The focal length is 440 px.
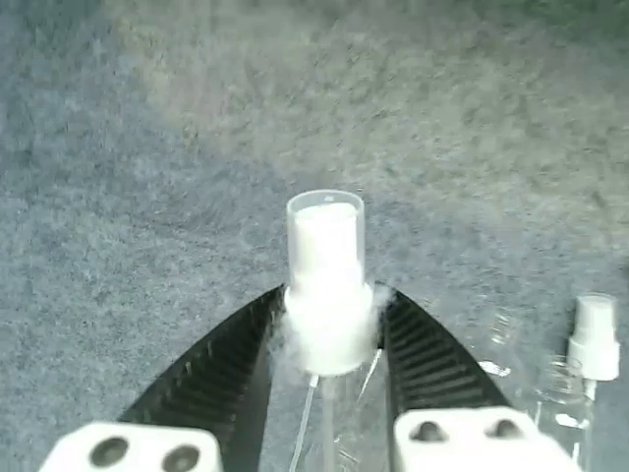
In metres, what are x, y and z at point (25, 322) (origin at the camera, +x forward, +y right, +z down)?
(0.253, -0.164, 0.049)

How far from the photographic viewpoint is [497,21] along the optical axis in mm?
220

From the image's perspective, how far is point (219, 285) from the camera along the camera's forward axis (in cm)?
24.3

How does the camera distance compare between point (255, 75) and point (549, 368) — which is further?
point (549, 368)

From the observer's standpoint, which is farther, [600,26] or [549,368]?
[549,368]

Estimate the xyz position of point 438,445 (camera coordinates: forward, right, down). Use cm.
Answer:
(7.3, 2.1, 3.5)

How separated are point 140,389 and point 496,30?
26.8 cm

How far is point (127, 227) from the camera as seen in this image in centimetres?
23.7

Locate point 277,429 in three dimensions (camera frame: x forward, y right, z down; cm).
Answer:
(26.0, -2.1, 11.3)

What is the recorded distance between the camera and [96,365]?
0.25 meters

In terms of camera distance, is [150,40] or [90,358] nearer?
[150,40]

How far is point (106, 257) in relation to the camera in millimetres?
240

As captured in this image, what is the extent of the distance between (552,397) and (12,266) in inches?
12.30

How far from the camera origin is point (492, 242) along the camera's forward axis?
9.44 inches

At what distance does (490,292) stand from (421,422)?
0.603ft

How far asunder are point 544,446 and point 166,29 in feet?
0.77

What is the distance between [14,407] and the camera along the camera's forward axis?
259 millimetres

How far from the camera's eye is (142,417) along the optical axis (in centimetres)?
8.4

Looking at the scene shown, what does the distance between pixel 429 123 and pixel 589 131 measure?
0.266ft

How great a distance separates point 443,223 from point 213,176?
126 mm

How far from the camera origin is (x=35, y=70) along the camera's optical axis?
23.2cm
